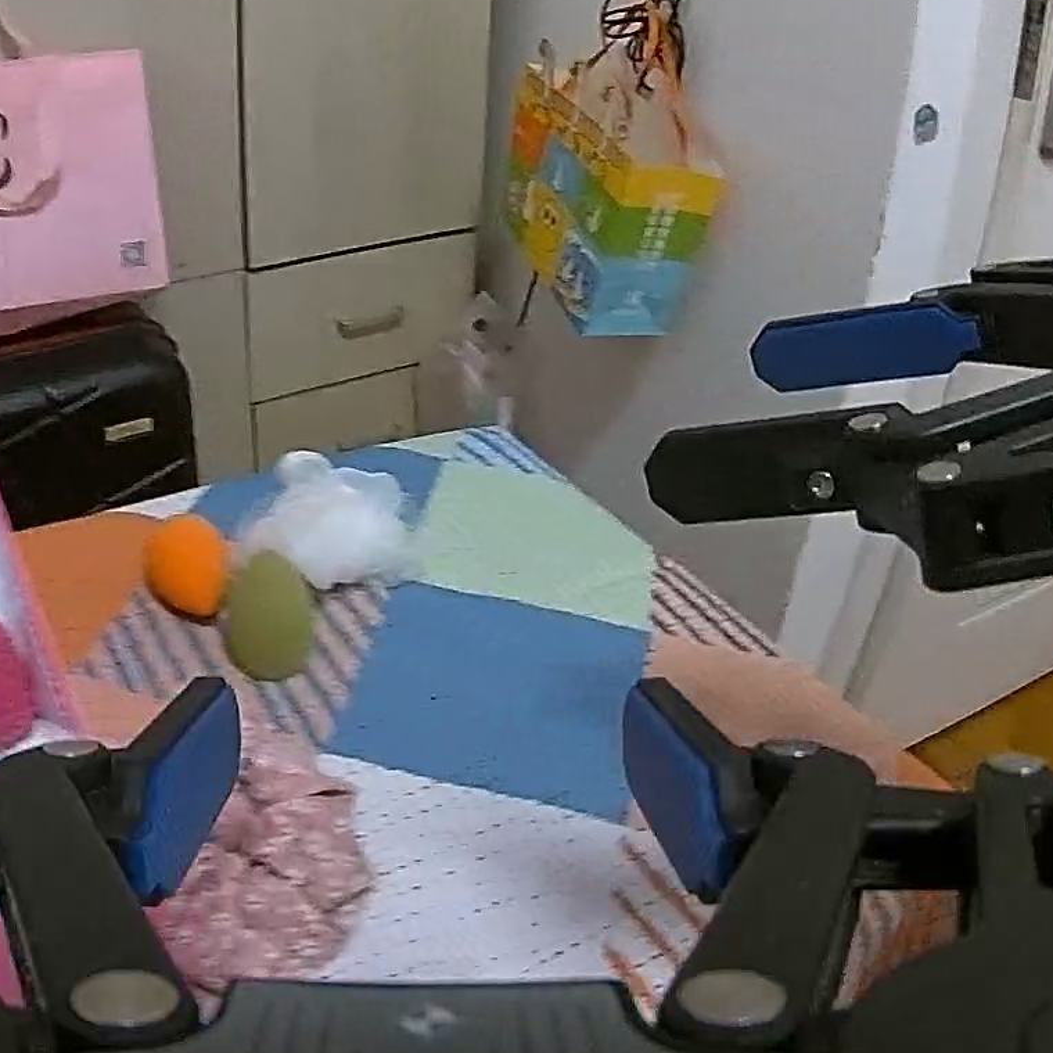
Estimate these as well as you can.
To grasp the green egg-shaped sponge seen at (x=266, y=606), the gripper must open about 39 mm.
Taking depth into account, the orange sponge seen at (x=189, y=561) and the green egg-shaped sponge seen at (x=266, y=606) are 52 mm apart.
